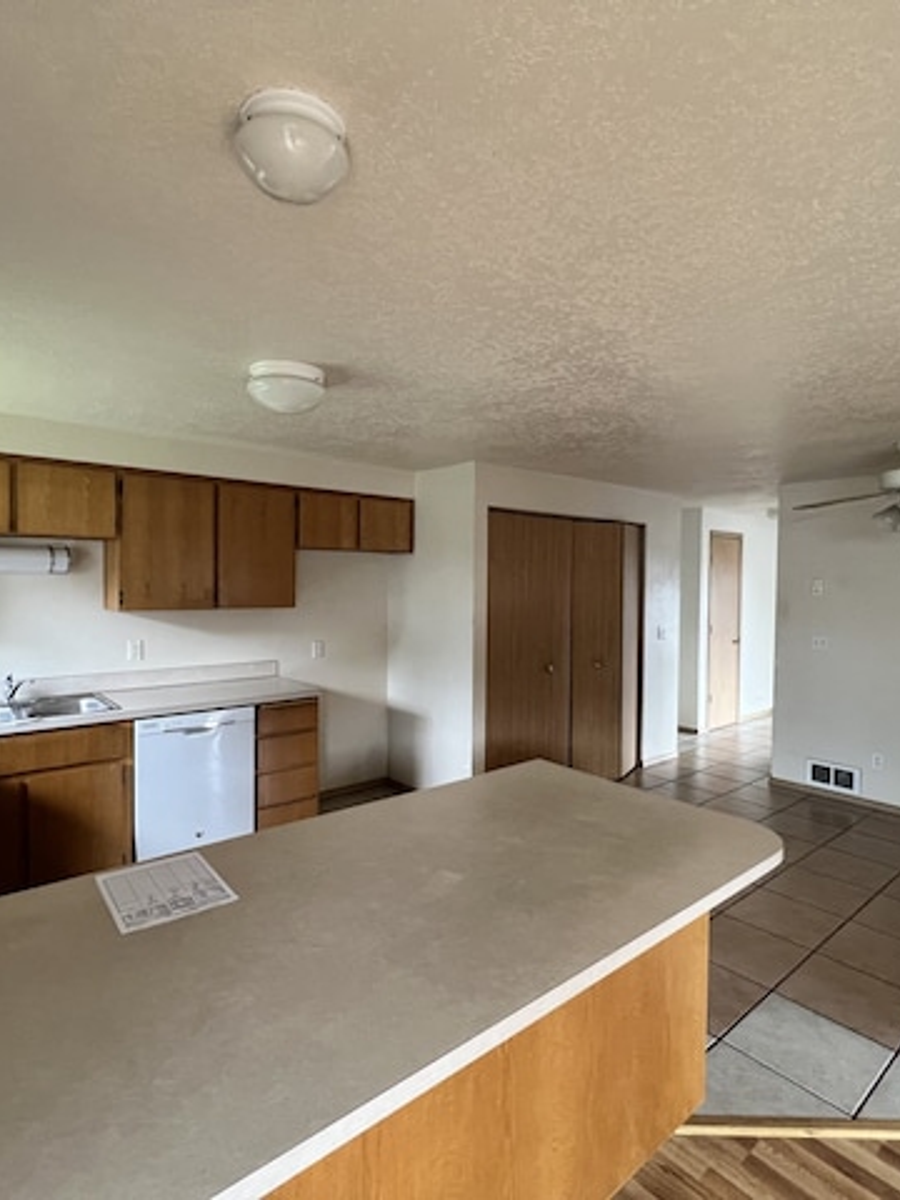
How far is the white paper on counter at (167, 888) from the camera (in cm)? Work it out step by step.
Endpoints: (105, 907), (219, 874)
Actual size ~ 22.3 cm
Size in the image = sqrt((219 - 105)**2 + (907 - 874)**2) = 119 px
Focal length ~ 630 px
Distance from the camera = focal length * actual size / size in the image = 630 * 22.3 / 119 = 118.1 cm
